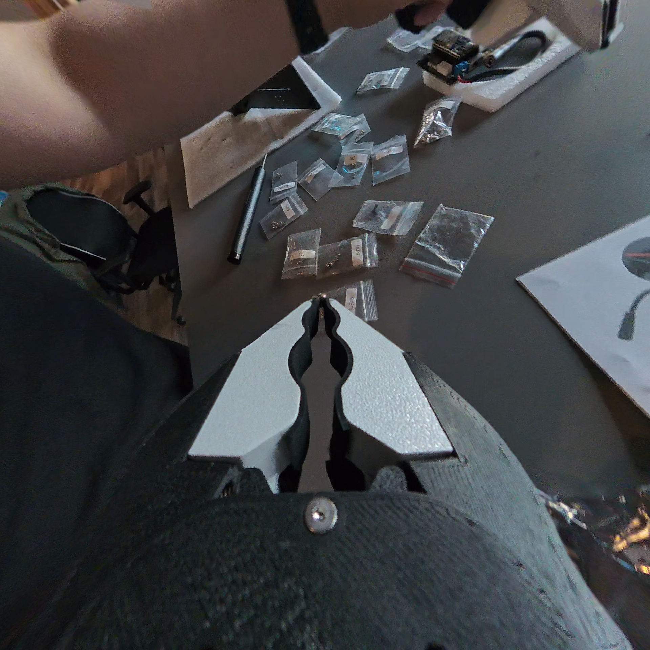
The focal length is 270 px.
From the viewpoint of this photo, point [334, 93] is 39.6 centimetres away.
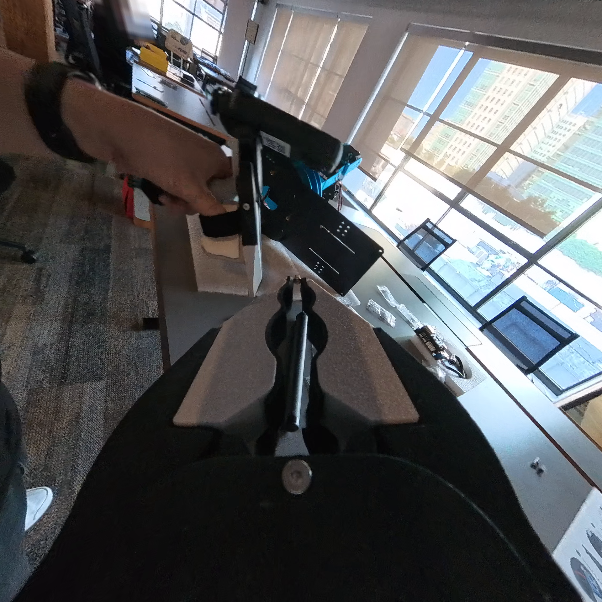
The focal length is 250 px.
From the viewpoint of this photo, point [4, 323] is 109.3 centimetres away.
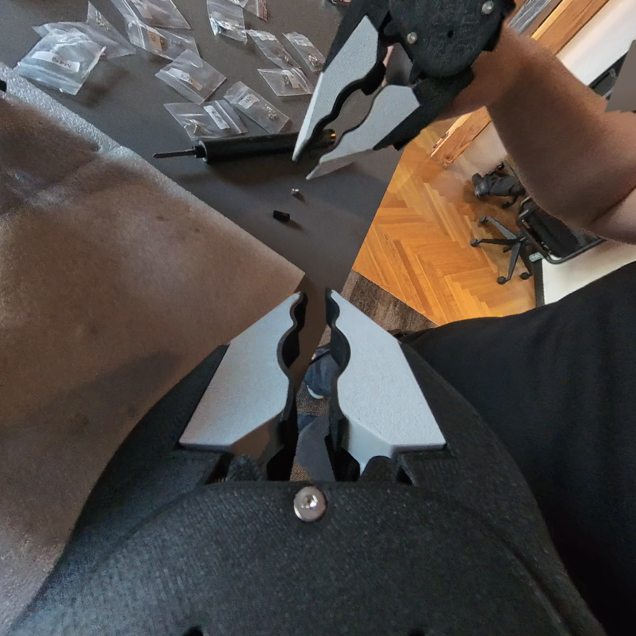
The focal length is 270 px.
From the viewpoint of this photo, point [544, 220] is 199.2 centimetres away.
